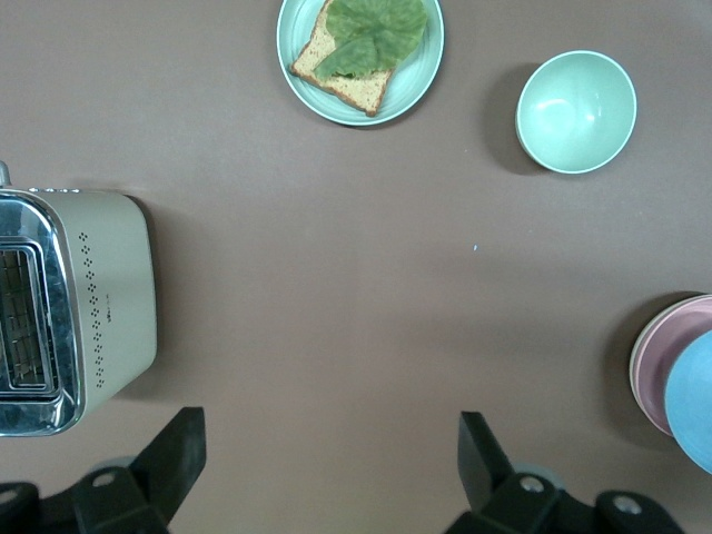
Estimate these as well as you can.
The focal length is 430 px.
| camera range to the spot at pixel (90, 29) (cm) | 53.1 |
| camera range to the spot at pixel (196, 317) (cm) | 59.1 |
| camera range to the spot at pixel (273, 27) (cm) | 52.7 |
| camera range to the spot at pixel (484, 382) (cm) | 59.5 |
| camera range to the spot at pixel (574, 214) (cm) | 55.6 |
